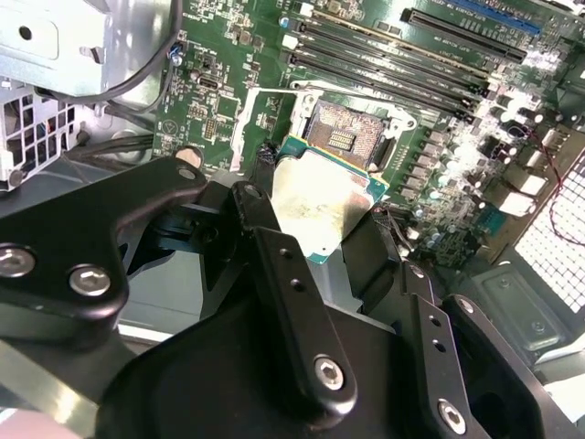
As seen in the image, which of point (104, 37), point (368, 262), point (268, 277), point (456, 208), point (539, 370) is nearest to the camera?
point (268, 277)

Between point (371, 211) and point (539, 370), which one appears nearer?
point (371, 211)

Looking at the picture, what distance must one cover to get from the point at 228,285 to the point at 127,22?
240 millimetres

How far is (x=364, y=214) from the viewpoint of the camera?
0.151 metres

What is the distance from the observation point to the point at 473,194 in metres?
0.315

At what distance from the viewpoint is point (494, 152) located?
0.941 ft

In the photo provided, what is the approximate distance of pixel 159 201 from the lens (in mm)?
93

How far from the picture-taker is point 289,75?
26.3cm

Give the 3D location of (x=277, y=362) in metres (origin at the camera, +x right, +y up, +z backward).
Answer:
(-0.003, -0.027, -0.068)

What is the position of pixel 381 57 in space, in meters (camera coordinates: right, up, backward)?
(0.064, 0.114, -0.256)

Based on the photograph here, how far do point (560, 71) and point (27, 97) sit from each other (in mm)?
364

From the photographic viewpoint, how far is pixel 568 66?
0.859 feet

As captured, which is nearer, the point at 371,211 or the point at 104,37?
the point at 371,211

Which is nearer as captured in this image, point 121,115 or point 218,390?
point 218,390

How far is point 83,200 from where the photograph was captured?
80mm

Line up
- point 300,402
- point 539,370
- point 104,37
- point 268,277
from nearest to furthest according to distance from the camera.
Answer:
point 300,402
point 268,277
point 104,37
point 539,370

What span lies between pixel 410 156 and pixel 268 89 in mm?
127

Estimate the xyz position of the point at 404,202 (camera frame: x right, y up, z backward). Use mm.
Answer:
(100, 13, -318)

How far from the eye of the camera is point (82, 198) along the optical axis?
0.264 feet

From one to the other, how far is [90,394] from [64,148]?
277 millimetres

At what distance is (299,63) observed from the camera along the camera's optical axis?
0.842ft

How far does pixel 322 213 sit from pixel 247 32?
0.544ft

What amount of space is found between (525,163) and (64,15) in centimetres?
32.2
